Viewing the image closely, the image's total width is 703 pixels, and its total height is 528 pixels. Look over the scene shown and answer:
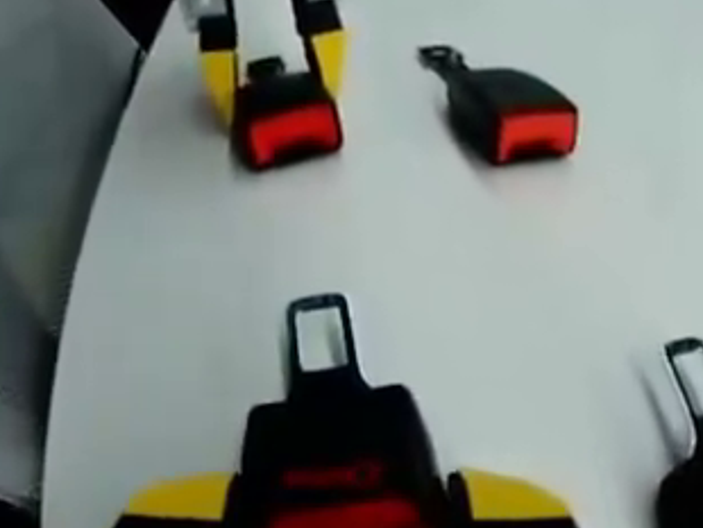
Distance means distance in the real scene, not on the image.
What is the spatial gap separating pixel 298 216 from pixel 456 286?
79 millimetres

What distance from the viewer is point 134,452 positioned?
0.451ft

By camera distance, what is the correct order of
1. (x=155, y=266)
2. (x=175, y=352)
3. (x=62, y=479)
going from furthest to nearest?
(x=155, y=266), (x=175, y=352), (x=62, y=479)

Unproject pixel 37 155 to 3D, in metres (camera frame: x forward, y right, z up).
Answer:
(0.249, -0.198, 0.070)

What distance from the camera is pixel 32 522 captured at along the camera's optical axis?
0.12 metres

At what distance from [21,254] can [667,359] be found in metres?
0.29

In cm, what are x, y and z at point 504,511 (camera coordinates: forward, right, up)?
(8.5, 3.2, -5.0)

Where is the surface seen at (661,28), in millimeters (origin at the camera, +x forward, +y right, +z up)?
(389, 338, 253)

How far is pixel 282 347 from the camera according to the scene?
16.3cm

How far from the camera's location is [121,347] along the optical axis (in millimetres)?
168

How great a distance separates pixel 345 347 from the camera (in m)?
0.16

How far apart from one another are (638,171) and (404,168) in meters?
0.13

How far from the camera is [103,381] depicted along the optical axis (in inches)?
6.21

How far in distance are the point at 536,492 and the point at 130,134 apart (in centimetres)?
31.1

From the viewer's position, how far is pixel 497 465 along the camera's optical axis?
0.13 m

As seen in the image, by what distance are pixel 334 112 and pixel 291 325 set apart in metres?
0.12

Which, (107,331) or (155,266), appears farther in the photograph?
(155,266)

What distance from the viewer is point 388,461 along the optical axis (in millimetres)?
109

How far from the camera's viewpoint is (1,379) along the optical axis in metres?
0.16

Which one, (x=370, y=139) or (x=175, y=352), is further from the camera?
(x=370, y=139)

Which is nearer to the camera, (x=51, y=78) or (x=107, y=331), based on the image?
(x=107, y=331)

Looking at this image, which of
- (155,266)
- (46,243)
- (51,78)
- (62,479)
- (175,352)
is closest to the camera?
(62,479)

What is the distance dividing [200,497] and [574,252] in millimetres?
163
